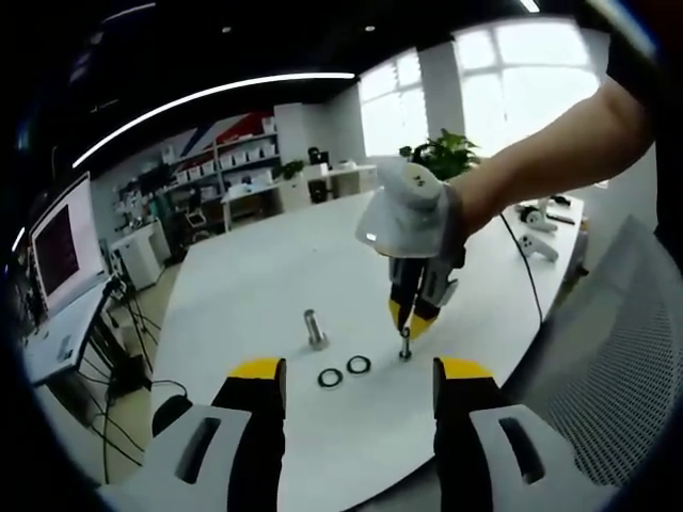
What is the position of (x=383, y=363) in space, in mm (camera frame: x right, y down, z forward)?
(39, 149, 299)

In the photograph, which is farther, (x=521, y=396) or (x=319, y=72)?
(x=319, y=72)

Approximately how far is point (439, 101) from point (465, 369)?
328.2 centimetres

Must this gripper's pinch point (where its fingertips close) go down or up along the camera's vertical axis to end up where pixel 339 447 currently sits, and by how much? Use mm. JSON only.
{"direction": "down", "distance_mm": 163}

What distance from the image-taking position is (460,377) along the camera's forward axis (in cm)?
8.1

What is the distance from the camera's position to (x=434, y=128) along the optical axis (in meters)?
2.590

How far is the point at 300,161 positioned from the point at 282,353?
3.421m

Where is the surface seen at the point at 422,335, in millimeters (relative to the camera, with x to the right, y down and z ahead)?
(104, 120, 335)

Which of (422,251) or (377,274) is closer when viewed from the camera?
(422,251)

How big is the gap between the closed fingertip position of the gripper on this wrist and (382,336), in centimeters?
23.8

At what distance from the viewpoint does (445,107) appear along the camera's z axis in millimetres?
2285

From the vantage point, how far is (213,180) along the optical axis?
4114 mm

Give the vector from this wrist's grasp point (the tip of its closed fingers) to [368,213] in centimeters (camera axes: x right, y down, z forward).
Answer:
(1.3, -8.9, 6.1)

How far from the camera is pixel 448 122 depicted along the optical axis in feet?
7.720

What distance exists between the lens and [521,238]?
0.500m

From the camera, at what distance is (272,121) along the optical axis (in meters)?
4.350

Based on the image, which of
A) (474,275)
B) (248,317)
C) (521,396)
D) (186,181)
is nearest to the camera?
(521,396)

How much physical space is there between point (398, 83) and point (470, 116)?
149.8cm

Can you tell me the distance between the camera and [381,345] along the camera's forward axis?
33.1 centimetres

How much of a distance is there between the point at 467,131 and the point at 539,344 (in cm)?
280.0

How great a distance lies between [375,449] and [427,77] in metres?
3.584

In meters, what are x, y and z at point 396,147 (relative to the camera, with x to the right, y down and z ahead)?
(0.677, -1.902, 3.459)

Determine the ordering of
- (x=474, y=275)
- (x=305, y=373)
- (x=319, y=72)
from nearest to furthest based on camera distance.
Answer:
(x=305, y=373) → (x=474, y=275) → (x=319, y=72)

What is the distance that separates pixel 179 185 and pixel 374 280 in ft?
17.729

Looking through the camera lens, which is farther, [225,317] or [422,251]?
[225,317]

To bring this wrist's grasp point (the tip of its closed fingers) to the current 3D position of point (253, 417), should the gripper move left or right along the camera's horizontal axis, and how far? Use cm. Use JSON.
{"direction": "left", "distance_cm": 3.2}

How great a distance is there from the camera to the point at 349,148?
4.687 m
